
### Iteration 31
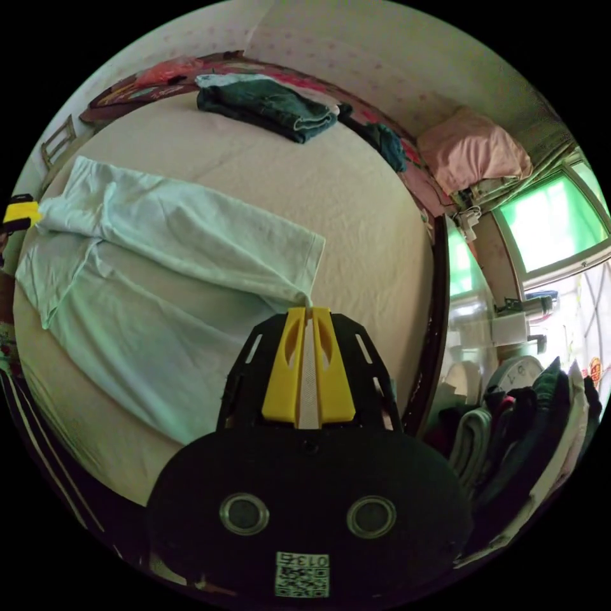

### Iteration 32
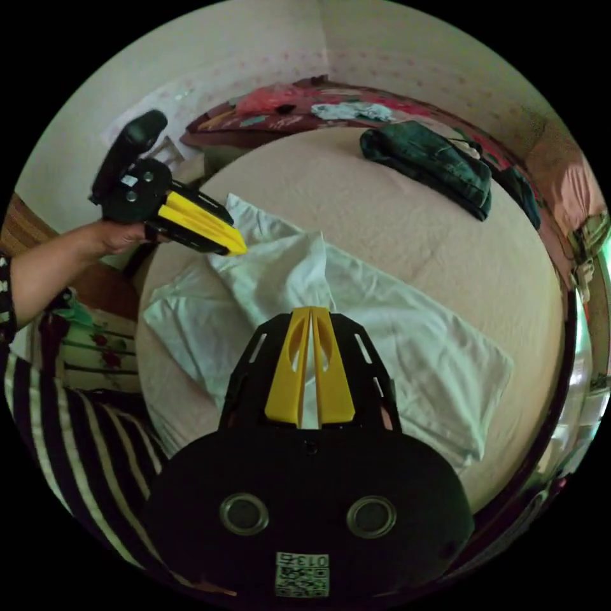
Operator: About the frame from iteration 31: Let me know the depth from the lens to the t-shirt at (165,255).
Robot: The z-distance from the camera to the t-shirt at (165,255) is 138 millimeters.
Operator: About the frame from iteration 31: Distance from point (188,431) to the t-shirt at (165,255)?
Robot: Going straight from the t-shirt at (165,255) to point (188,431) covers 169 millimeters.
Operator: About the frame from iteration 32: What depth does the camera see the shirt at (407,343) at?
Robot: Looking through the camera, the shirt at (407,343) is about 167 millimeters away.
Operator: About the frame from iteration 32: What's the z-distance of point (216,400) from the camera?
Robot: Measured from the camera, point (216,400) is 166 millimeters away.
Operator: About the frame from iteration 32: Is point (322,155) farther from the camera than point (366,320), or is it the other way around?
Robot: From the camera's viewpoint, the farther of point (322,155) and point (366,320) is point (322,155).
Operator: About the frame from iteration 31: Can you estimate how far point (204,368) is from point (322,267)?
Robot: As the crow flies, point (322,267) to point (204,368) is 165 millimeters.
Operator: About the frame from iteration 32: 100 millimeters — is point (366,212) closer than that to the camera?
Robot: no
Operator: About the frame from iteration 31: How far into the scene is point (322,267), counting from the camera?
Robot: The camera sees point (322,267) at a depth of 207 millimeters.
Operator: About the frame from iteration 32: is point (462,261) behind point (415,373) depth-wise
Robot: yes
